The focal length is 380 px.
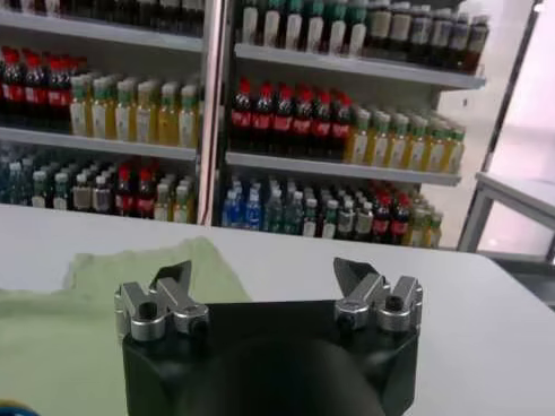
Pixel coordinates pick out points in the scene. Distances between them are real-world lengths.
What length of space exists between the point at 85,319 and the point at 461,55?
143.7 cm

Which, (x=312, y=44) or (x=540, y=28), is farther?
(x=540, y=28)

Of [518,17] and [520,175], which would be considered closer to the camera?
[518,17]

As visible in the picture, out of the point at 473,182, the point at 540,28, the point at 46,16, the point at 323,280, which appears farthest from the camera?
the point at 540,28

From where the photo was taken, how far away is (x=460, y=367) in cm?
34.4

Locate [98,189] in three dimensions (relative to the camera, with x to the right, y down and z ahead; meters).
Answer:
(-0.636, -0.066, 1.320)

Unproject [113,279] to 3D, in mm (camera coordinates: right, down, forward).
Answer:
(-172, 75, 388)

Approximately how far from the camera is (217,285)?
41.3cm

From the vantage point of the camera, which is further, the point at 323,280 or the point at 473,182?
the point at 473,182

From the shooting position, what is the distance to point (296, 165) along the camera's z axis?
1334 millimetres

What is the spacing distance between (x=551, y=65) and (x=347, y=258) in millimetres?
2062

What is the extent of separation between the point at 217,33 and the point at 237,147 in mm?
374

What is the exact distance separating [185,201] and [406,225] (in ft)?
2.75

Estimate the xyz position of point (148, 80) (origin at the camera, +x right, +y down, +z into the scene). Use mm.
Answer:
(-460, -453, 1331)

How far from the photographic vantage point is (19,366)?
10.64 inches

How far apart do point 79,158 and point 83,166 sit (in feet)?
0.21

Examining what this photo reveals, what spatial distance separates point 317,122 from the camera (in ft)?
4.35

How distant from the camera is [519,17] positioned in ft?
3.96

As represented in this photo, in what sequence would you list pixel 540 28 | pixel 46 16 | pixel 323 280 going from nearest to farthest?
1. pixel 323 280
2. pixel 46 16
3. pixel 540 28

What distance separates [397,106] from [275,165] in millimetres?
674

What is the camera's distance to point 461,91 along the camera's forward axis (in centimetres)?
148.3

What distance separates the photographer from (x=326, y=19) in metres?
1.26

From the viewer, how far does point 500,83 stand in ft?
4.17
